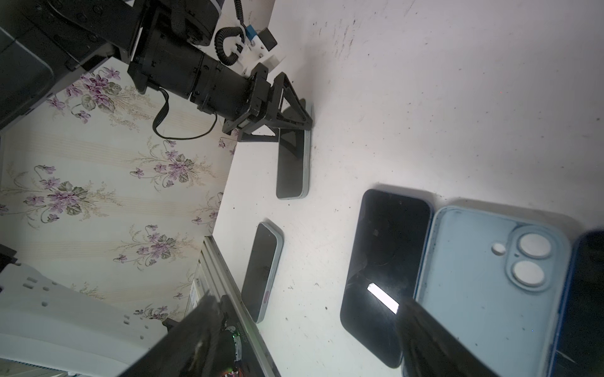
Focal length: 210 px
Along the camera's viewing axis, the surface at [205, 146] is 0.561 meters out.
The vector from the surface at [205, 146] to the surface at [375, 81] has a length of 0.465 meters.
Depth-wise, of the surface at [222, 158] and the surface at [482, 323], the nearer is the surface at [482, 323].
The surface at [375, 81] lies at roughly 0.254 meters from the camera.
